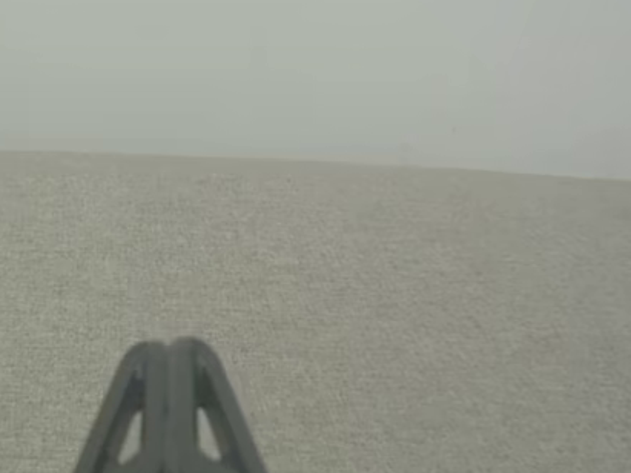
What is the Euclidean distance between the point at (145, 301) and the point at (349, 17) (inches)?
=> Approximately 15.3 inches.
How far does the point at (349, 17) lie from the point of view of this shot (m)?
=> The depth is 0.634 metres.
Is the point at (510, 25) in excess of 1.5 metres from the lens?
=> no
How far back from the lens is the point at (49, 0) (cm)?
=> About 57.6 centimetres from the camera.
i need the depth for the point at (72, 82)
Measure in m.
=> 0.609 metres from the camera.
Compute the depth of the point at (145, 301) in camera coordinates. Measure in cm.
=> It's about 31.7 centimetres away.
